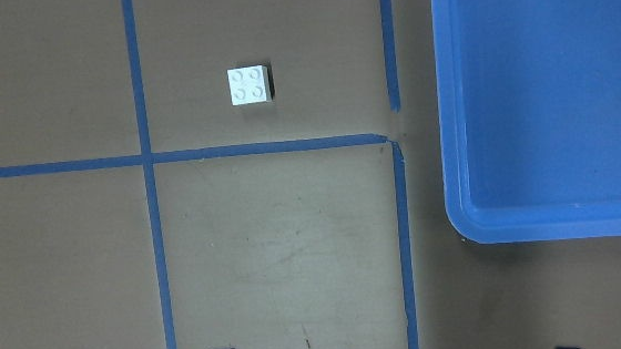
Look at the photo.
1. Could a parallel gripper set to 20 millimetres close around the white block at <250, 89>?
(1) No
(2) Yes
(1)
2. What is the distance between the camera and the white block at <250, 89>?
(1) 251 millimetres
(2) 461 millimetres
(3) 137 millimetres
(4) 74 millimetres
(2)
